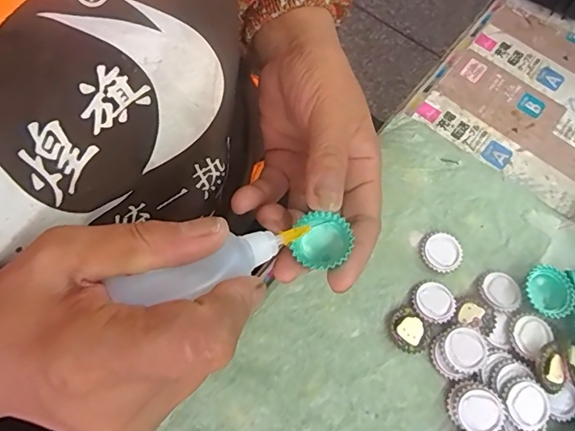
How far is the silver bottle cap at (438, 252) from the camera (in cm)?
32.4
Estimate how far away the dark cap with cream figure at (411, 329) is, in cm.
29.9
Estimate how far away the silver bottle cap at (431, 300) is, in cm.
30.6
